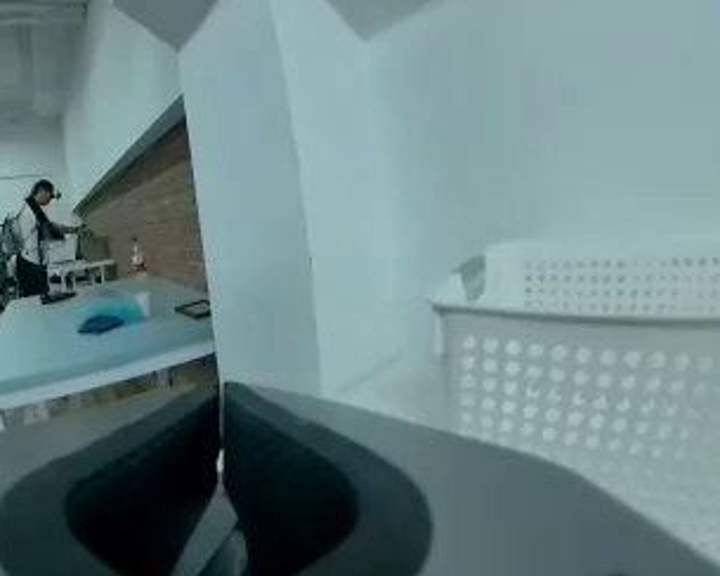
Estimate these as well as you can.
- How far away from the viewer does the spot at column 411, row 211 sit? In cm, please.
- 60 cm
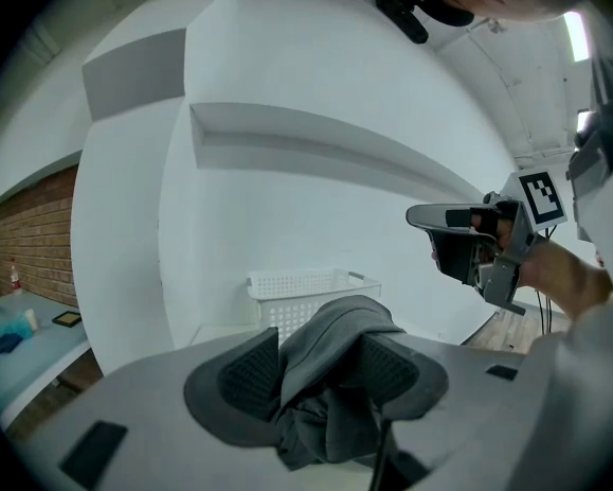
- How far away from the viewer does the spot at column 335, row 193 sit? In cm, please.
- 61 cm
